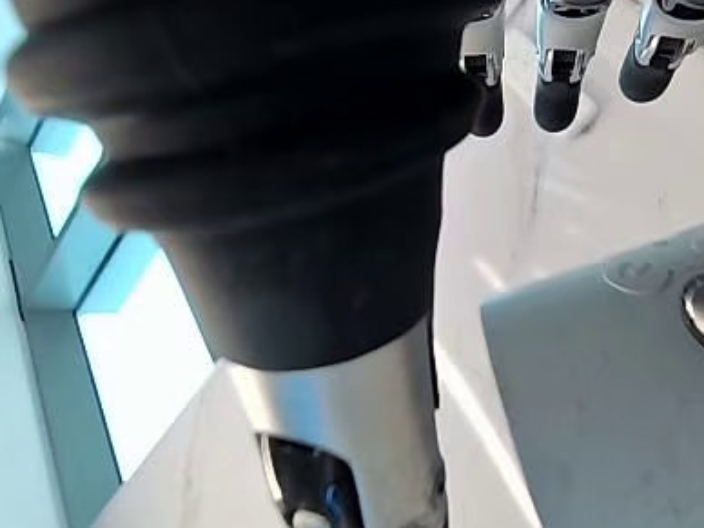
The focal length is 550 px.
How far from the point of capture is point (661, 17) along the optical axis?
13.5 centimetres

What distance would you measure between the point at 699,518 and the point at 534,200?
2.532 feet

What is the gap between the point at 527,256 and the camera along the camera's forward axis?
84.8 cm

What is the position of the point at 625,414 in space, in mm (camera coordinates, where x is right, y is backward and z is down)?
(66, -129, 37)

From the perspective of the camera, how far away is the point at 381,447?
0.209 feet

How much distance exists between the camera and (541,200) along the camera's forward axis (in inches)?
33.10

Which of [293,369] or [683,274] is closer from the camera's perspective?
[293,369]

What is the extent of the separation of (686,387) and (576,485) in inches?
1.40

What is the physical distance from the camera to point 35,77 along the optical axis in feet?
0.158

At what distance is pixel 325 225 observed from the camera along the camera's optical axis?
0.050 m

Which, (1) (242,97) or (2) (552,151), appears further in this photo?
(2) (552,151)

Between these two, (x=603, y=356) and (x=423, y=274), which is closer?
(x=423, y=274)

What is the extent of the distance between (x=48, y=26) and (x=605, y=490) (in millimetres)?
138

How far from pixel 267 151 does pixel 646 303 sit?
12.3 cm

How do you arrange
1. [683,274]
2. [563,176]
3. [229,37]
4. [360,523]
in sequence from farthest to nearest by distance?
[563,176] → [683,274] → [360,523] → [229,37]

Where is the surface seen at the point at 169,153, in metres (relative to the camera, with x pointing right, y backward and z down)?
(-0.015, -0.048, -0.009)

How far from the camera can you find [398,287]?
5.7 cm

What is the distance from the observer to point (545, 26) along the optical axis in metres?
0.148

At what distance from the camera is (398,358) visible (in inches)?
2.41

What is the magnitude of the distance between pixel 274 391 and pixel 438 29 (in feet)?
0.134

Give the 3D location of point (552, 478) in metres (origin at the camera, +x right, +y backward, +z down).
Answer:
(0.048, -0.130, 0.051)

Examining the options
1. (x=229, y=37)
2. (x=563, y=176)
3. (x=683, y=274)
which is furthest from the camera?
(x=563, y=176)
